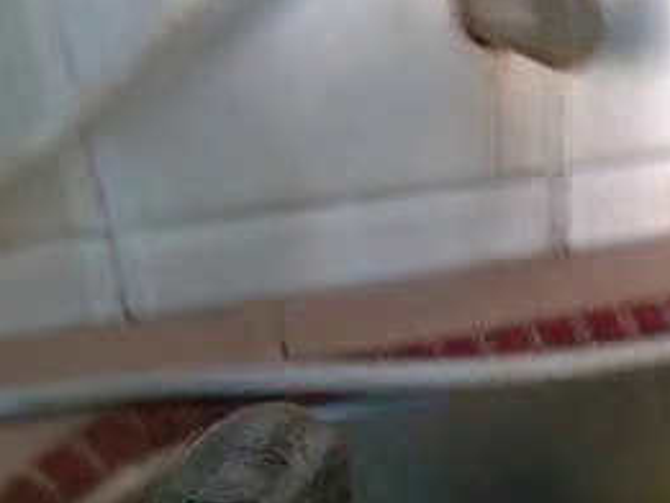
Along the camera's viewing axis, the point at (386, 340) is 40 centimetres out.
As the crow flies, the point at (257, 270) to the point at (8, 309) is 10 centimetres.
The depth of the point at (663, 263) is 44 centimetres.
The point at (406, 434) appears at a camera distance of 38 centimetres.
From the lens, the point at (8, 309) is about 42 centimetres away.
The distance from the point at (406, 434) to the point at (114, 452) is 10 centimetres.
